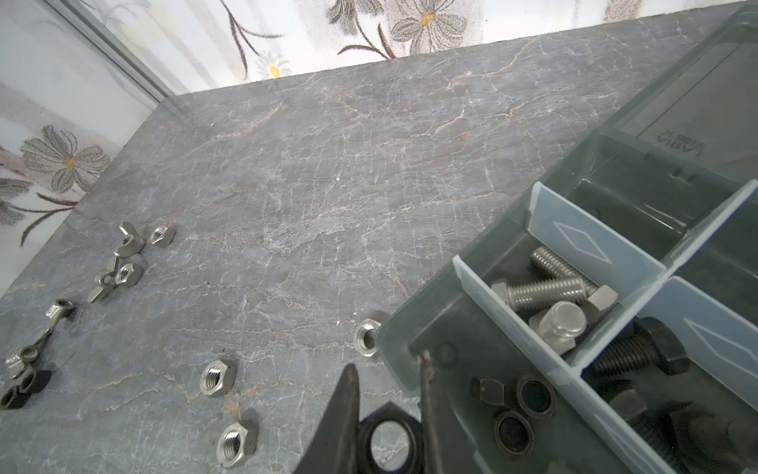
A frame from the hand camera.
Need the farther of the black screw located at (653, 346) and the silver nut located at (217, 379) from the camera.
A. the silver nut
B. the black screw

A.

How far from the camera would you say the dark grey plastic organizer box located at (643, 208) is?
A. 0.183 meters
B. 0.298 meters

A.

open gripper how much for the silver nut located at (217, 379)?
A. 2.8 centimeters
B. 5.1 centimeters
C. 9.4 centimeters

A.

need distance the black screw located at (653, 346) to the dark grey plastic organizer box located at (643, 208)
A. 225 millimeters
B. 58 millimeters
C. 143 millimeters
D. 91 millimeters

D.

